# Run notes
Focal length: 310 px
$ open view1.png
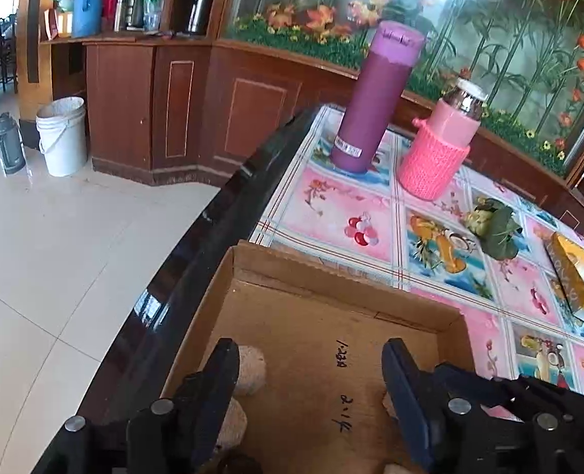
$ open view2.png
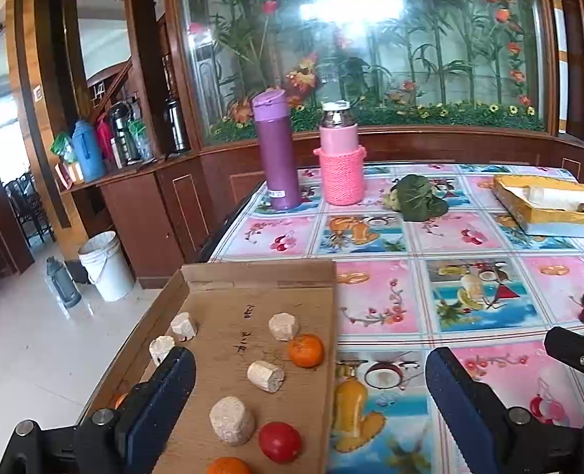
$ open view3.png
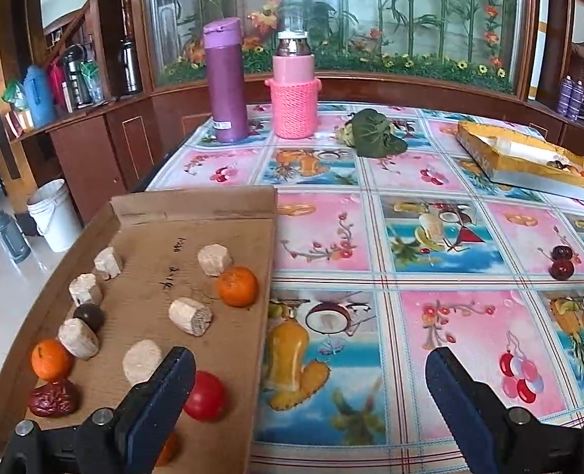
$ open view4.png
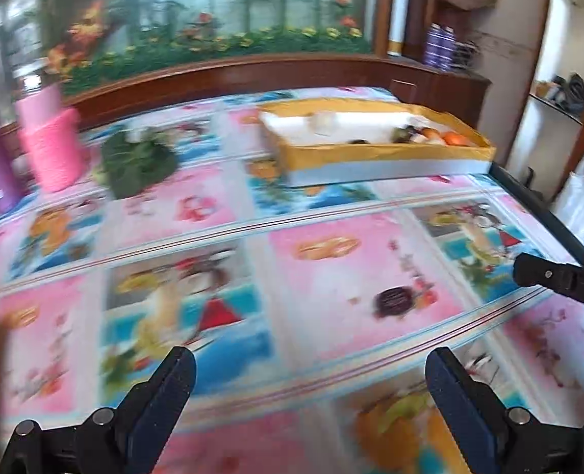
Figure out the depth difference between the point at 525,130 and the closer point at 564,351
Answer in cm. Around 82.5cm, I think.
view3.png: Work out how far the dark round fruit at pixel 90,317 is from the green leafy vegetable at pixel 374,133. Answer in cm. About 44.0cm apart.
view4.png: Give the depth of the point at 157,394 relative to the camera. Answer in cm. It's 7.8cm away.
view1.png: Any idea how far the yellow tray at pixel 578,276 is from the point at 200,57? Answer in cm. It comes to 143.4cm.
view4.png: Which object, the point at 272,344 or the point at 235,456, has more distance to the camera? I think the point at 272,344.
